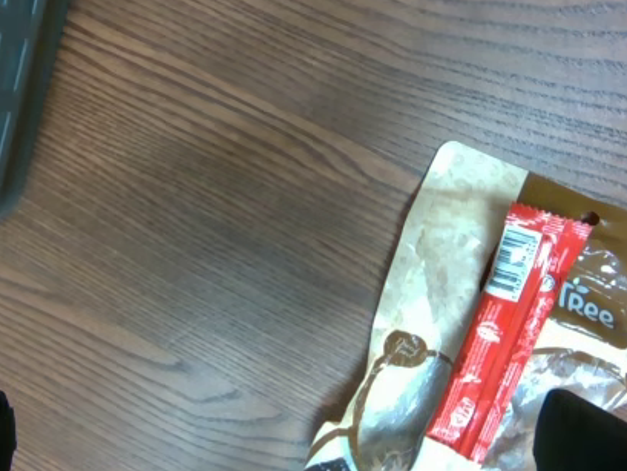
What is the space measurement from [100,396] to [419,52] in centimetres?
28.1

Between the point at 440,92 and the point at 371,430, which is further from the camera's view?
the point at 371,430

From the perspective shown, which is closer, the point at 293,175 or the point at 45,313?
the point at 293,175

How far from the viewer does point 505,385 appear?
9.46 inches

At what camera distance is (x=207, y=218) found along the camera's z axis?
280 mm

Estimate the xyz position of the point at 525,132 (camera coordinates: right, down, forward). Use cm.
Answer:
(10.3, -5.0, 25.5)

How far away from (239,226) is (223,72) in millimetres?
83

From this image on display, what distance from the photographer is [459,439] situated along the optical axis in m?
0.253

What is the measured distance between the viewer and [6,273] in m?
0.302

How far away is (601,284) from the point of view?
24.4cm

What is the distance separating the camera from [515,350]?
23.8 cm

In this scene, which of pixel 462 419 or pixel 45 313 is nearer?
pixel 462 419

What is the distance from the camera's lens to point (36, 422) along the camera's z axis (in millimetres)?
325

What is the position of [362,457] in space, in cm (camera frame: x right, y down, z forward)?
(2.7, 12.5, 28.1)

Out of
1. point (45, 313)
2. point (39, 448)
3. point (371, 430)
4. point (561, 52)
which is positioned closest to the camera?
point (561, 52)

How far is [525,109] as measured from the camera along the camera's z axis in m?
0.253

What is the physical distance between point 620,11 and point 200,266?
9.54 inches

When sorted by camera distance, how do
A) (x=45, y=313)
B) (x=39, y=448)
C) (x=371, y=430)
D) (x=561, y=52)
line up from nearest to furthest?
1. (x=561, y=52)
2. (x=371, y=430)
3. (x=45, y=313)
4. (x=39, y=448)

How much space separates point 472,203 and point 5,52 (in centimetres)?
22.9

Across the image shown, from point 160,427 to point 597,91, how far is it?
12.19 inches

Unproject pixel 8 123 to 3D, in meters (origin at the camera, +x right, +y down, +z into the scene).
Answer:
(-0.151, -0.056, 0.233)

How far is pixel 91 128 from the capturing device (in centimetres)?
27.6

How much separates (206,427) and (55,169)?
0.184 m
